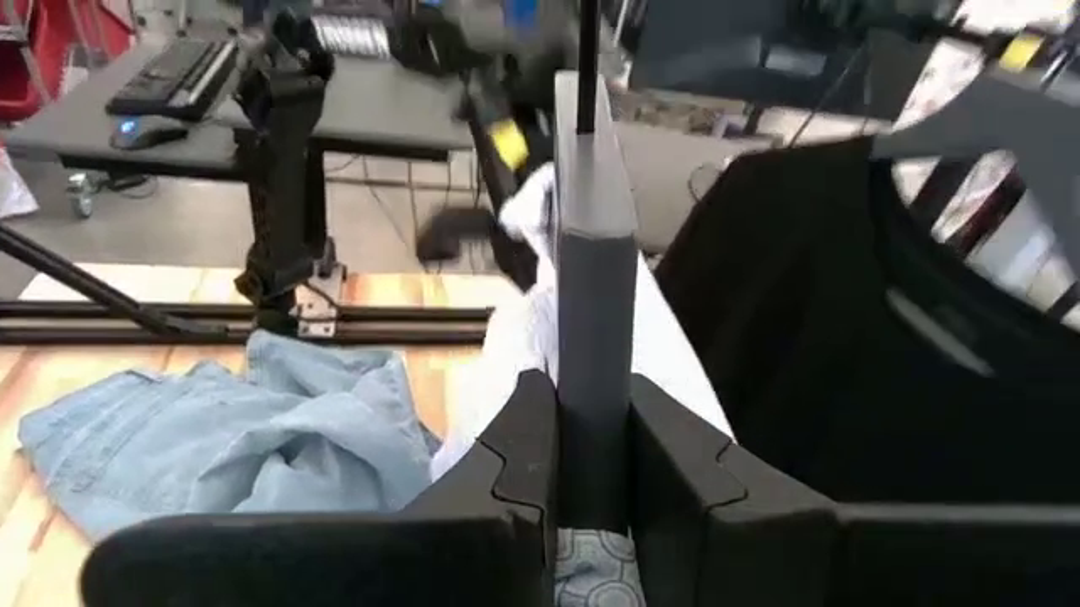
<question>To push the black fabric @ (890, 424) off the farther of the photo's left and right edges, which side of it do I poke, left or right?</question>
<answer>Right</answer>
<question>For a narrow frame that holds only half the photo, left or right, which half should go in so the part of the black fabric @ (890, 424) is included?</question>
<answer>Right</answer>
